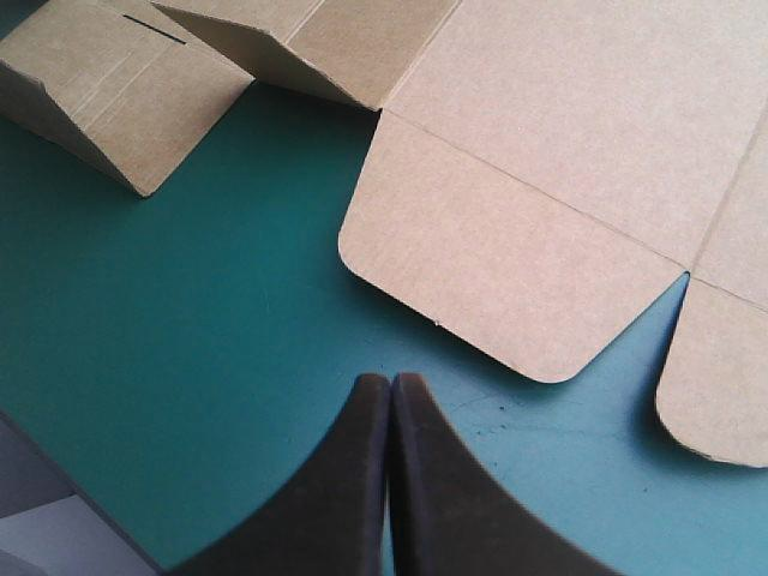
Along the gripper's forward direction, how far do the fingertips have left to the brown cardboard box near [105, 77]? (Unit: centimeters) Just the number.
29.3
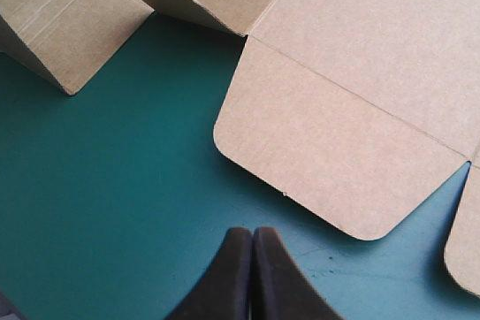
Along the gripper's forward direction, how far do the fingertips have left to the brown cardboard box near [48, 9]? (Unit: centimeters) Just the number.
29.0
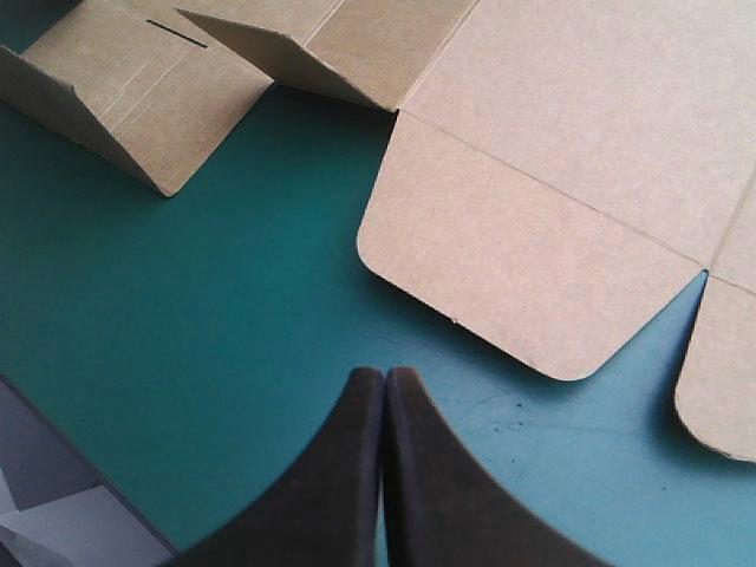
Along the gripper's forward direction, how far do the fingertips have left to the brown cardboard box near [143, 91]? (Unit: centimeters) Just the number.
29.0
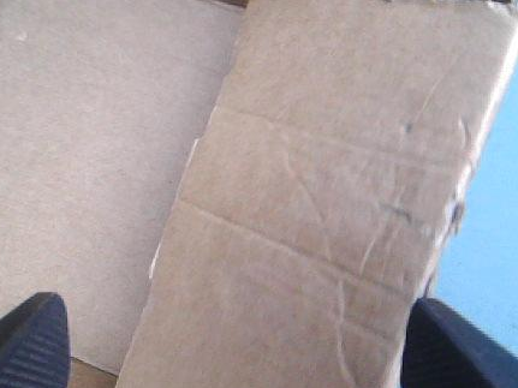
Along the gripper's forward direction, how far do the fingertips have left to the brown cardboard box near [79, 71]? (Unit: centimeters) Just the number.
18.3
